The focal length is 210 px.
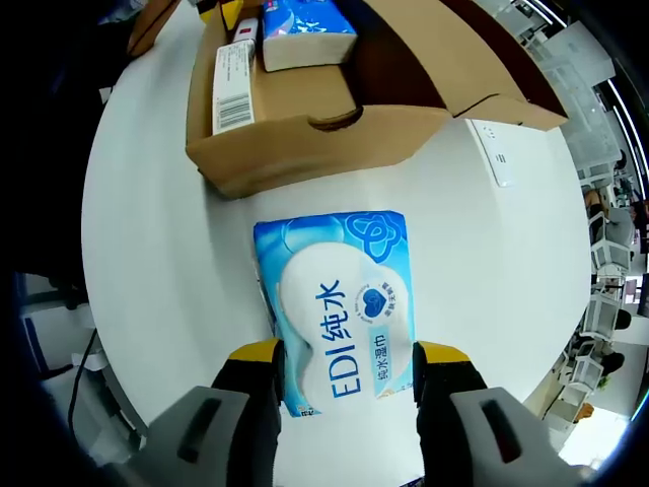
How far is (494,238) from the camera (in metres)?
0.212

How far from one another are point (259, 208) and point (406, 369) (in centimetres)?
16.5

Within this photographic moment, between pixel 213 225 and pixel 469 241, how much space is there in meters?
0.253

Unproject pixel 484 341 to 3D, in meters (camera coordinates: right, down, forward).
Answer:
(0.181, 0.117, 0.204)

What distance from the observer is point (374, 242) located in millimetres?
123

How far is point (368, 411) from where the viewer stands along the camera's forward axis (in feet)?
0.575

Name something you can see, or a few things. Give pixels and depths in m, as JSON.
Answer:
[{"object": "shoe box", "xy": [304, 142], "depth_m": 0.107}, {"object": "blue-and-white wet wipes pack", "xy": [340, 304], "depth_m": 0.112}, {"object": "white card", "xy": [497, 152], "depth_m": 0.225}]

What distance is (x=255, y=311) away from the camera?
0.163m

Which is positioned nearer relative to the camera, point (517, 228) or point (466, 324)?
point (466, 324)

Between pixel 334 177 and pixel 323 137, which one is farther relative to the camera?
pixel 334 177

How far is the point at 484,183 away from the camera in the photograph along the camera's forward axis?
0.702 ft

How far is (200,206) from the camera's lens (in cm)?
15.8

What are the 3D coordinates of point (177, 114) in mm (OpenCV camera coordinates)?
(-183, -151, 154)

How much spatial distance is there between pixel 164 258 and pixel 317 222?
0.506 ft

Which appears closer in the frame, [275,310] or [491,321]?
[275,310]

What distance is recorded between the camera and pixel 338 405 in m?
0.107

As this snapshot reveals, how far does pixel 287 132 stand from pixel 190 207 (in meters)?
0.128

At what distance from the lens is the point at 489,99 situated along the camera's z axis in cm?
7.8
